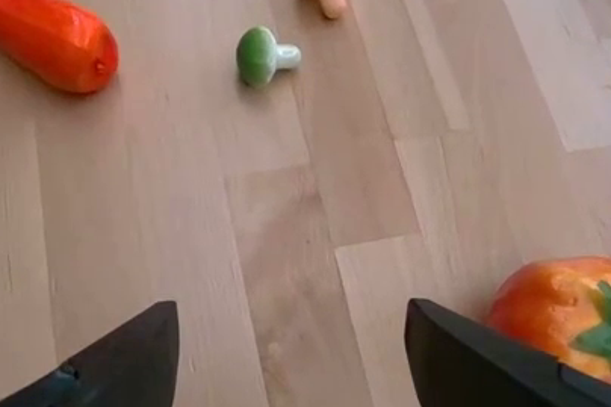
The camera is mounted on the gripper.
Seen in this image, does the carrot at (24,31) lie left or right of the gripper? left
Is it true that advancing the gripper 4in would make its fingertips overshoot the carrot at (24,31)? (Y/N) N
In the camera frame, which vertical direction should the end effector take to reach the carrot at (24,31): down or up? up
